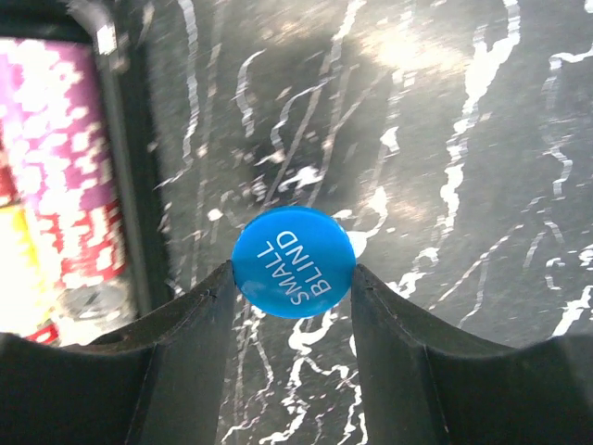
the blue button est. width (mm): 49
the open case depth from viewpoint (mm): 161
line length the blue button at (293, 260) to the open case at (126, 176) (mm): 85
